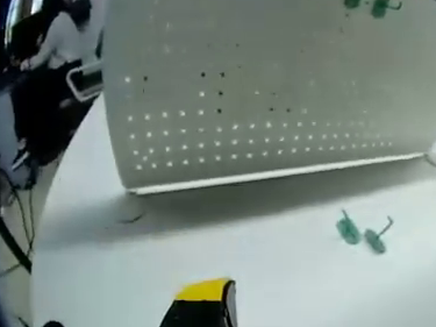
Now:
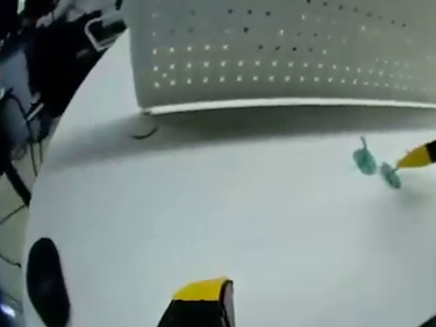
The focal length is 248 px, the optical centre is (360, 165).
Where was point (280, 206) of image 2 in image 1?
[275, 288]
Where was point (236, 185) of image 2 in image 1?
[230, 270]
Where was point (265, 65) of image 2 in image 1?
[242, 143]
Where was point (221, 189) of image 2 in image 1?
[216, 275]
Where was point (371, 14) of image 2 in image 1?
[343, 79]
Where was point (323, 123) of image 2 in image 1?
[306, 195]
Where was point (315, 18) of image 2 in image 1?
[287, 90]
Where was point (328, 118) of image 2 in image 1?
[310, 187]
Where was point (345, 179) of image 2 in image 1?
[331, 250]
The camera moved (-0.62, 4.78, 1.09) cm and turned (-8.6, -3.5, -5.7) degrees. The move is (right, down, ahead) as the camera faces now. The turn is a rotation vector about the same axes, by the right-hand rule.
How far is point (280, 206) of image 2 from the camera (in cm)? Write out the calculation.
Same point in image 1: (275, 288)
Lens distortion: too large to triangulate
Depth ≈ 26.5 cm
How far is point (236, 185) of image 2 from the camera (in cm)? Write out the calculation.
Same point in image 1: (230, 270)
Lens distortion: too large to triangulate
Depth ≈ 26.0 cm
